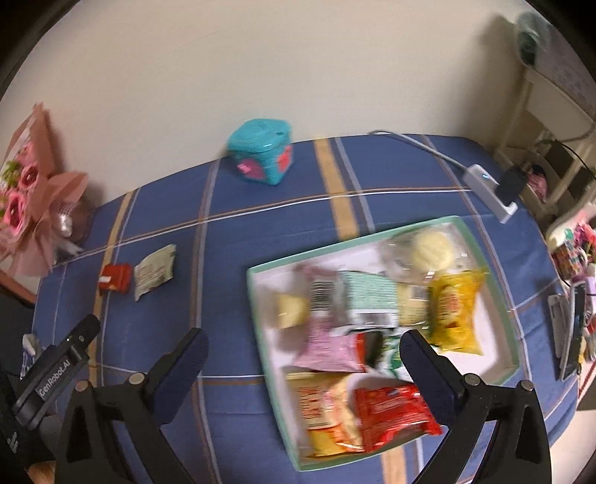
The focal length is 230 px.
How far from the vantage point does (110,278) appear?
281 millimetres

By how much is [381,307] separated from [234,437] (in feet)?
0.71

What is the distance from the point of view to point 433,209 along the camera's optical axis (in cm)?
30.9

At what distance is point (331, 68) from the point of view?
0.30 m

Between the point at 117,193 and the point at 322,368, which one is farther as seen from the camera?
the point at 117,193

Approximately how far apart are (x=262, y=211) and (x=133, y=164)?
329 millimetres

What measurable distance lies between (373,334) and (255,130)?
0.31m

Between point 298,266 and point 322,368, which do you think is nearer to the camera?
point 322,368

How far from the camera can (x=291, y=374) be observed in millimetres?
207

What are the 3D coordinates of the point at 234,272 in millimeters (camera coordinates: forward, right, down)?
(288, -83, 38)

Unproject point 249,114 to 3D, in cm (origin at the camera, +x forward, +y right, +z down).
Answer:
(36.2, -8.7, -23.0)

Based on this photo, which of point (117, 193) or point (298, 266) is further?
point (117, 193)

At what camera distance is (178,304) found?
10.74 inches

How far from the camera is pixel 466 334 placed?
0.576ft

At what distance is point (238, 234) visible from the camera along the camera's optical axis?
317 millimetres

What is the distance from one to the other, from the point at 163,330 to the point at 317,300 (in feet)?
0.70

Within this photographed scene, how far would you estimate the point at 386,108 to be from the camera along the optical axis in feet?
1.22
